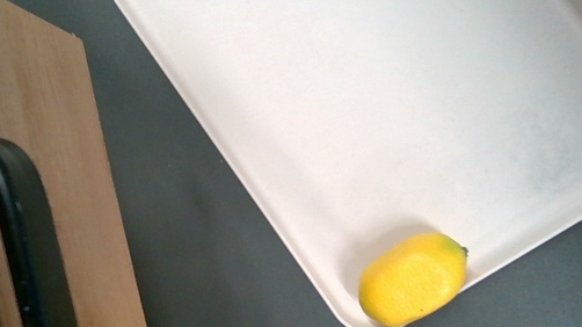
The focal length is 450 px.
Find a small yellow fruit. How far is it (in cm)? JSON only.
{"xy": [417, 276], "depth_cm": 30.2}
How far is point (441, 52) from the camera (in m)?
0.325
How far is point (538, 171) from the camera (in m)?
0.319
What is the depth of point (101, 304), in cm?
22.4
